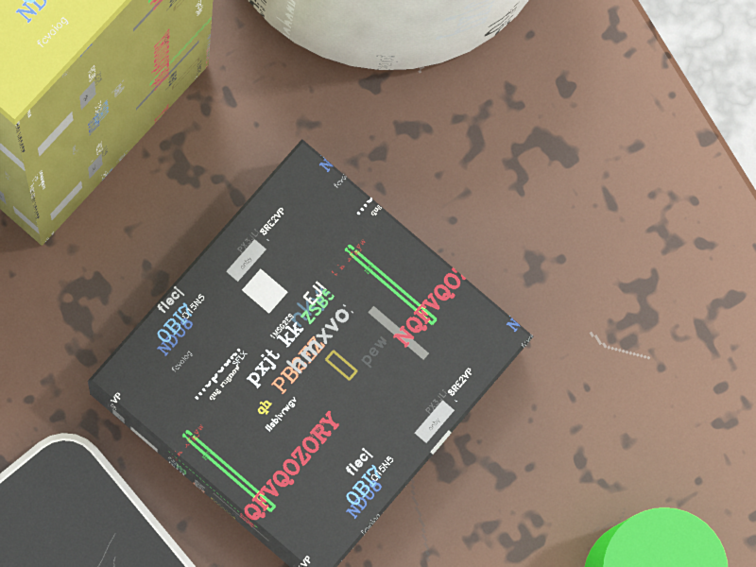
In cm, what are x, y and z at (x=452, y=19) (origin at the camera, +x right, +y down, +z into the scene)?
(1.8, -6.3, 71.3)

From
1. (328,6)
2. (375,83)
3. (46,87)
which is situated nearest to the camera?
(46,87)

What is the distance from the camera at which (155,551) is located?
2.397 ft

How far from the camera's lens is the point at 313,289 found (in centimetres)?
72.4

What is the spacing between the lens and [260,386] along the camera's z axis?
720mm

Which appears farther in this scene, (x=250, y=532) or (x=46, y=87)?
(x=250, y=532)

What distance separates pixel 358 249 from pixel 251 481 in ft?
0.206

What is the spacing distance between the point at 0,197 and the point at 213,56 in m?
0.070

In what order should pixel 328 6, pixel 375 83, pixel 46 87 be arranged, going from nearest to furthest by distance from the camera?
1. pixel 46 87
2. pixel 328 6
3. pixel 375 83

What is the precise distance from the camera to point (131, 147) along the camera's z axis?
753 mm

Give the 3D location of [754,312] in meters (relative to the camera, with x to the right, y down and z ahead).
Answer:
(0.096, 0.007, 0.760)

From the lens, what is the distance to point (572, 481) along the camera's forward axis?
74.9cm

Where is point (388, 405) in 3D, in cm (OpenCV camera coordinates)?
(0.3, 3.0, 72.1)

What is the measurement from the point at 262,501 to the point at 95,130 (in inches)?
3.88

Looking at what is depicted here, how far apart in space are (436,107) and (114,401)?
0.384 ft

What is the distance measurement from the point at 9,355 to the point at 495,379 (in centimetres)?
12.3

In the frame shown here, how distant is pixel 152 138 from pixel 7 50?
5.75 inches

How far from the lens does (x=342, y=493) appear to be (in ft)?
2.352

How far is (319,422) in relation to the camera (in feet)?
2.360

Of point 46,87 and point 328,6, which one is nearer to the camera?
point 46,87

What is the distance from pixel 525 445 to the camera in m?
0.750

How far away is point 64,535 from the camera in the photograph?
2.393 feet

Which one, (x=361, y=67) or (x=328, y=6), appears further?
(x=361, y=67)
